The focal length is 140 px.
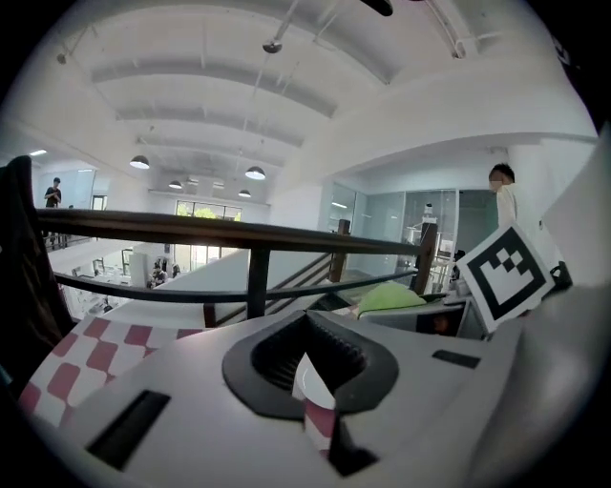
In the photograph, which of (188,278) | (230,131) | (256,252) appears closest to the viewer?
(256,252)

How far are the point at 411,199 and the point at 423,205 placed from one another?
0.30m

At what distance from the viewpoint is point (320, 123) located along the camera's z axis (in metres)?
2.79

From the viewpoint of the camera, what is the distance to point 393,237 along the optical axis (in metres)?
3.21

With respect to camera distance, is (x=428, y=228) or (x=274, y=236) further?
(x=428, y=228)

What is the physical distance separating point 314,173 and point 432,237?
2592mm

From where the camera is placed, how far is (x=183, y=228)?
282mm

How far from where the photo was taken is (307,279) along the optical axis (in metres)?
2.04

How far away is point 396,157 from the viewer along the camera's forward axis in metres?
1.45

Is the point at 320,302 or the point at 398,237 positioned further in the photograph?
the point at 398,237

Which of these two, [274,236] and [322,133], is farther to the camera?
[322,133]

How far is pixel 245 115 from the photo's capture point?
2.66 meters

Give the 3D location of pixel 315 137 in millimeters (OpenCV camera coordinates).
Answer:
(259, -2572, 3062)

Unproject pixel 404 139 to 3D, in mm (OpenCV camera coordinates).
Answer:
(1141, -1188, 1250)

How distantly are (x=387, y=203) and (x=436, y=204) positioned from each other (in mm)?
1215

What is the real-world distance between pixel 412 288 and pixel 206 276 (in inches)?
88.88

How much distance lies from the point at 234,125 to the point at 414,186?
4.58 meters

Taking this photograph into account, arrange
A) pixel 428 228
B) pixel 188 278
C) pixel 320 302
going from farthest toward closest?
pixel 320 302, pixel 188 278, pixel 428 228

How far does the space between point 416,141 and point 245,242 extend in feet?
6.24

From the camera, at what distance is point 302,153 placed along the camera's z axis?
3.64 meters

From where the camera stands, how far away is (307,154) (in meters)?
3.34

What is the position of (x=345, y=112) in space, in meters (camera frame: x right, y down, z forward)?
(0.770, -2.494, 2.154)

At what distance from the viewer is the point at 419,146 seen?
1107mm
